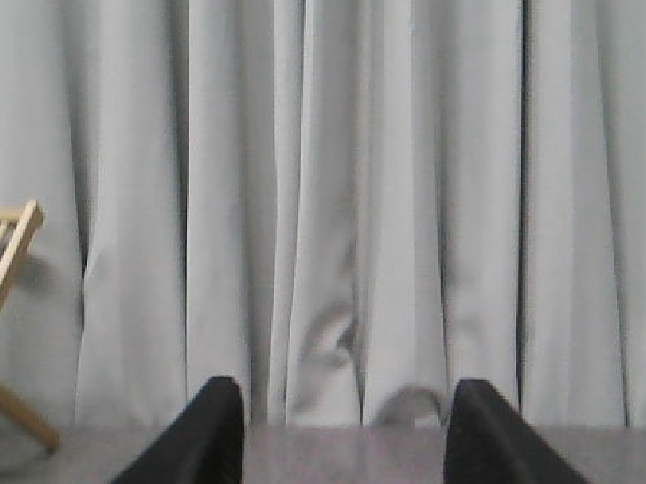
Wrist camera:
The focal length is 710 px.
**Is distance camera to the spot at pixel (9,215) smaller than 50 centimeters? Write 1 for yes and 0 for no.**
0

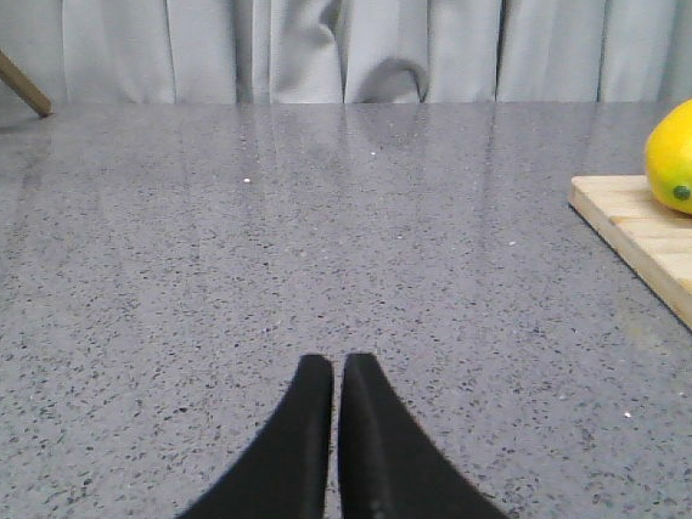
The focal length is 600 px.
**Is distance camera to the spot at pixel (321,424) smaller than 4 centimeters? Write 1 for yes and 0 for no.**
0

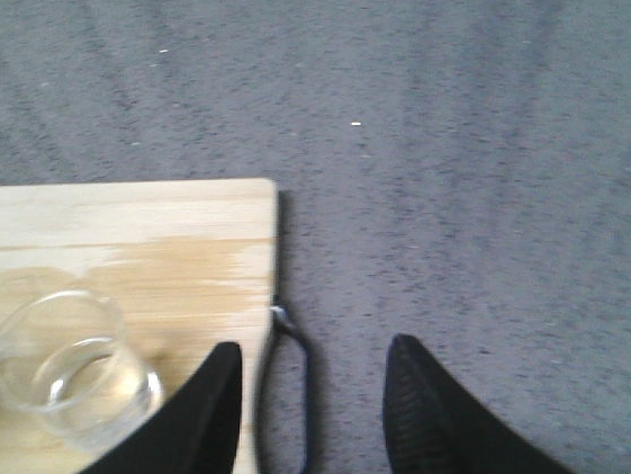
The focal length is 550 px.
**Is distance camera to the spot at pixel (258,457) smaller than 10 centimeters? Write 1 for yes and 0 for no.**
0

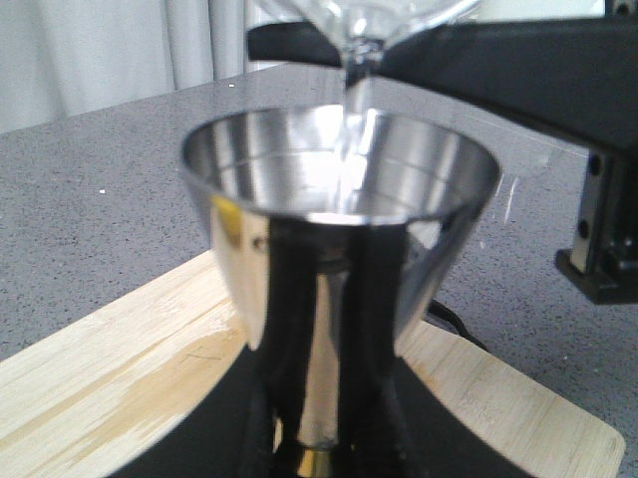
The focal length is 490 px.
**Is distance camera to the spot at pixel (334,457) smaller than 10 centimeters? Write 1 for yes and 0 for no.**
1

